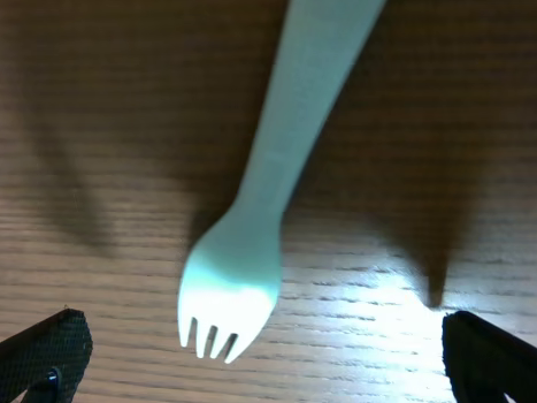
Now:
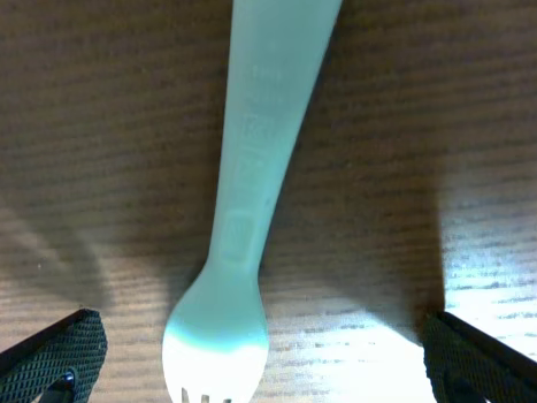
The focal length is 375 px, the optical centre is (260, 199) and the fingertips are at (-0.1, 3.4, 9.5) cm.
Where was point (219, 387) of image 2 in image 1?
[227, 322]
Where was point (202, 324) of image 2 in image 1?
[221, 263]
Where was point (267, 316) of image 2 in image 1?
[283, 264]
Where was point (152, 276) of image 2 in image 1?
[179, 213]
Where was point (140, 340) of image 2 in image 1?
[159, 273]
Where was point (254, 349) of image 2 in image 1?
[264, 295]
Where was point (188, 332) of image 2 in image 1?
[205, 270]
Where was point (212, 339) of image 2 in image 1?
[228, 279]
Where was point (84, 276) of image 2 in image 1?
[113, 206]
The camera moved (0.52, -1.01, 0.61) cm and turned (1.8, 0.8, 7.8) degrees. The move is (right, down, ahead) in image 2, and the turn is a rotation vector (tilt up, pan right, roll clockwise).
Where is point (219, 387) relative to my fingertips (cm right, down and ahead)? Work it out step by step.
Match in image 1: (227, 322)
Lens distortion: small
Corrected for the turn = (227, 322) rotated by (-1.8, -0.8, -7.8) degrees = (239, 339)
Shift in y = 339 − 387 = -48 px
Pixels from centre = 339 − 199 = 140 px
Depth = (focal length × move down − pixels from centre × move ahead) ÷ shift = (375 × (-1.01) − 140 × 0.61) ÷ (-48) = (-378.75 − 85.4) ÷ (-48) = -464.15 ÷ (-48) = 9.7 cm
Right of the camera = (x − centre x) × depth ÷ focal length = (219 − 260) × 9.7 ÷ 375 = -1.1 cm
Down from the camera = (y − centre y) × depth ÷ focal length = (387 − 199) × 9.7 ÷ 375 = 4.9 cm
Offset = (right, down, depth) − fingertips = (-1.1, 4.9, 9.7) − (-0.1, 3.4, 9.5) = (-1.0, 1.5, 0.2) cm
Would the fingertips close on that exact spot? maybe
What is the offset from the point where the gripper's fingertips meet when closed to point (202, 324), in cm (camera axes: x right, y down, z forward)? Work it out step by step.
Match in image 1: (221, 263)
Lens distortion: small
Corrected for the turn = (221, 263) rotated by (-1.8, -0.8, -7.8) degrees = (225, 280)
Shift in y = 280 − 324 = -44 px
Pixels from centre = 280 − 199 = 81 px
Depth = (focal length × move down − pixels from centre × move ahead) ÷ shift = (375 × (-1.01) − 81 × 0.61) ÷ (-44) = (-378.75 − 49.41) ÷ (-44) = -428.16 ÷ (-44) = 9.7 cm
Right of the camera = (x − centre x) × depth ÷ focal length = (202 − 260) × 9.7 ÷ 375 = -1.5 cm
Down from the camera = (y − centre y) × depth ÷ focal length = (324 − 199) × 9.7 ÷ 375 = 3.2 cm
Offset = (right, down, depth) − fingertips = (-1.5, 3.2, 9.7) − (-0.1, 3.4, 9.5) = (-1.4, -0.2, 0.2) cm
Would the fingertips close on that exact spot? yes
